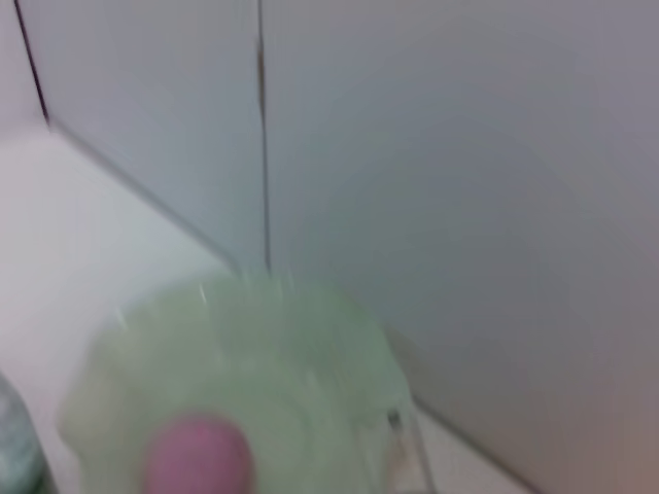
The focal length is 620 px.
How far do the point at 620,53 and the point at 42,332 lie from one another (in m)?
0.453

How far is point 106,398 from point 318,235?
181 mm

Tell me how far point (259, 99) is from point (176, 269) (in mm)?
199

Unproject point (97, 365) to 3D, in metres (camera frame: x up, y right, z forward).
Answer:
(-0.077, -0.156, 0.411)

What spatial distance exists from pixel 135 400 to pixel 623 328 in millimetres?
307

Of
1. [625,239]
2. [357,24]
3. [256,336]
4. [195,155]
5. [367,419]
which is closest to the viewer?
[625,239]

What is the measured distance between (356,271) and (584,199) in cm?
18.4

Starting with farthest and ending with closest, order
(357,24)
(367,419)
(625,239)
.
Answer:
(367,419) → (357,24) → (625,239)

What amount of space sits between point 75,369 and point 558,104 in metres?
0.387

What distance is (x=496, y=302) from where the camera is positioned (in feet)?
1.204

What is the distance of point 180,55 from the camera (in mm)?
488

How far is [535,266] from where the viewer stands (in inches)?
13.24

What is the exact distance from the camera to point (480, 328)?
0.386 metres

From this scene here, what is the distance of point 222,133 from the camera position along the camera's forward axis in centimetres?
49.4

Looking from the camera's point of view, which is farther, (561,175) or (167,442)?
(167,442)

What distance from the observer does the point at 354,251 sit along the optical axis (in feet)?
1.444

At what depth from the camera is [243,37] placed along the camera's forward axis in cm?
42.4

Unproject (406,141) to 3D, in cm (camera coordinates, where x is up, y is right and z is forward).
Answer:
(6.2, 4.0, 36.2)

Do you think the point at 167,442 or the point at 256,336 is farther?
the point at 256,336

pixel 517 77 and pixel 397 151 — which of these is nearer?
pixel 517 77

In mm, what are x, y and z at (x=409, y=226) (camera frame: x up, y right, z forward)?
(14, 46, 391)

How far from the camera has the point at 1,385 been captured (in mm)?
302

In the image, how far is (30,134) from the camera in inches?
28.72
